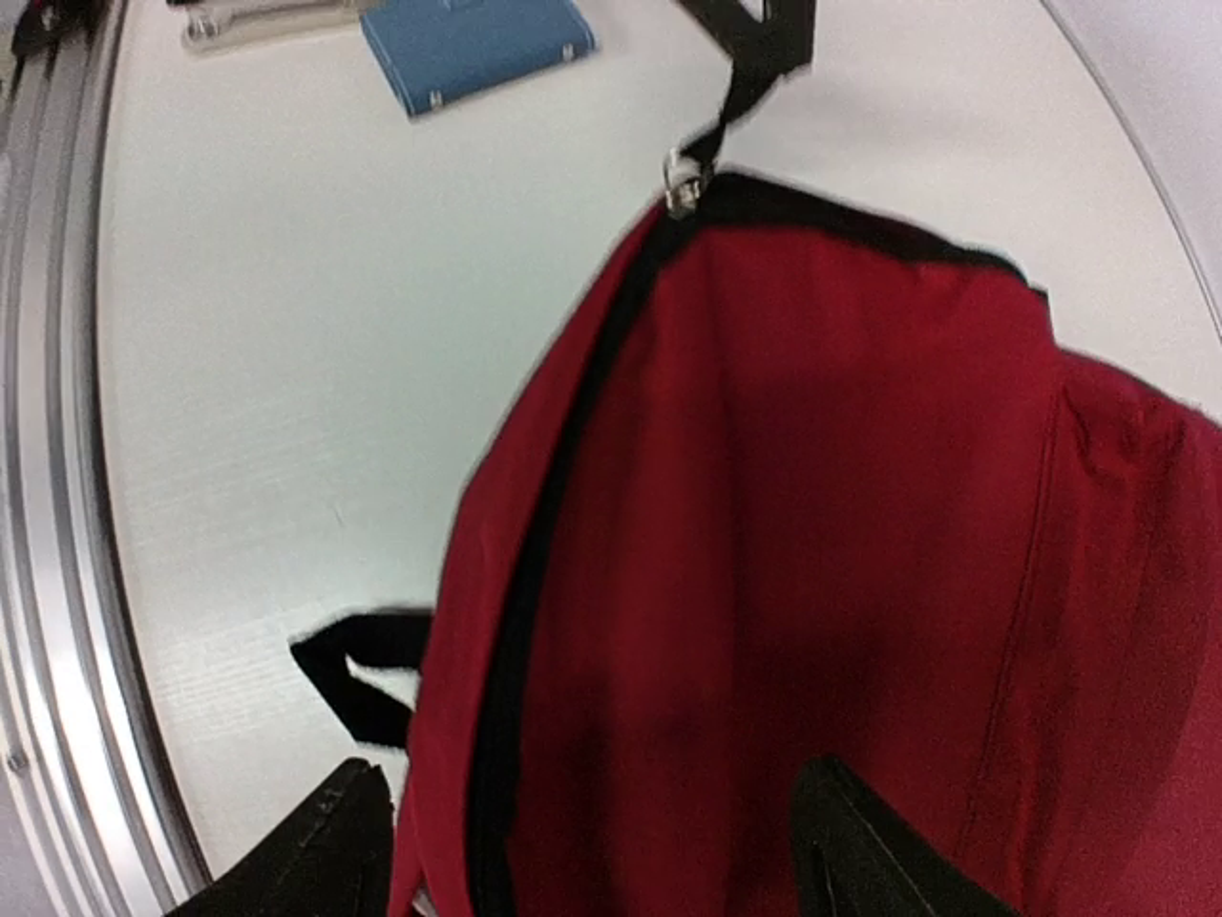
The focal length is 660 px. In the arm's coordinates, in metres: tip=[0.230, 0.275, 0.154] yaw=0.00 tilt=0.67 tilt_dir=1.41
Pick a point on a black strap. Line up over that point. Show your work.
Black strap: pixel (356, 671)
Spot straight below the gripper: (552, 669)
Gap right in the picture ≈ -0.078 m
Gap up in the picture ≈ -0.002 m
Picture right, in the arm's axes = (cos(yaw), sin(yaw)) = (cos(0.00), sin(0.00)) = (1.000, 0.000)
Picture up, in the arm's axes = (-sin(yaw), cos(yaw)) = (0.000, 1.000)
Move = gap right × picture right + gap up × picture up = -0.078 × (1.000, 0.000) + (-0.002) × (0.000, 1.000) = (-0.078, -0.002) m
Goal = tip + move = (0.230, 0.275) + (-0.078, -0.002) = (0.152, 0.273) m
Distance to move = √((-0.078)² + (-0.002)²) = 0.078 m
Lined up already (within 0.02 m)? 0.078 ≥ 0.02, so no
